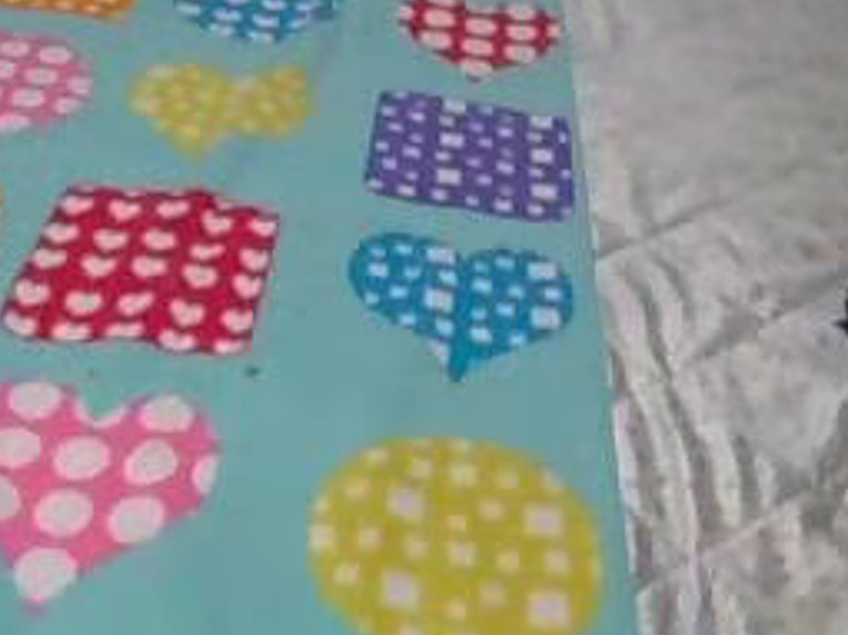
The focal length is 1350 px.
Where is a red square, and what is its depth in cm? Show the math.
Position in the image: (161, 270)
Edges: (28, 258), (267, 277)
Size in pixels = sqrt((267 - 28)^2 + (277 - 258)^2) = 240 px
True size: about 13.0 cm
Depth = focal length * true size / size in pixels = 1350 * 13.0 / 240 = 73.1 cm
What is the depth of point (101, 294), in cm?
71.4
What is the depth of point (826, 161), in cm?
91.7
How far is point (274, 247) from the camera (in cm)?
76.2
